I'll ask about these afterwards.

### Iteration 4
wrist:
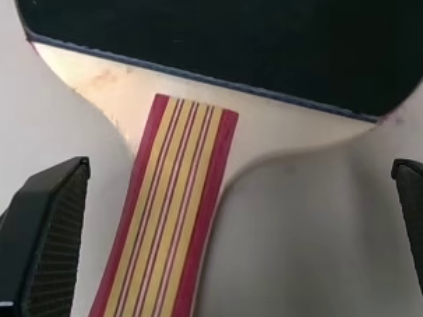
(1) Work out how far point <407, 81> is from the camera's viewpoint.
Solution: 14.7cm
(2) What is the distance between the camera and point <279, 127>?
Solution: 14.9cm

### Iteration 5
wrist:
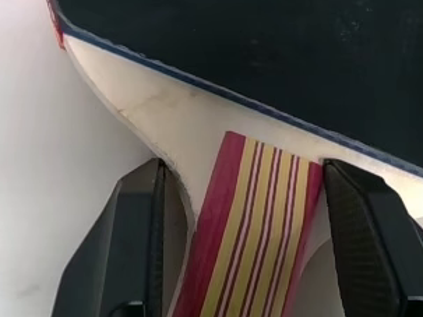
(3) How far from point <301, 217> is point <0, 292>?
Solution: 7.7cm
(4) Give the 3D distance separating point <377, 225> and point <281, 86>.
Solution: 4.9cm

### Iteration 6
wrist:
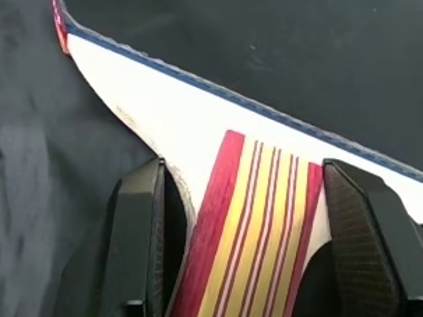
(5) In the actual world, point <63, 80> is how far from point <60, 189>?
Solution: 2.8cm
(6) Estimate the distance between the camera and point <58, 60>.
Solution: 14.3cm
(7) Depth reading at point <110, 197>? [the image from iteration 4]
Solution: 16.0cm
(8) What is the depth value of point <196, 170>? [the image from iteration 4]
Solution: 14.4cm
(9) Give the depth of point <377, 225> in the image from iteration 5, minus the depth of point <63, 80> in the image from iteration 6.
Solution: -3.5cm
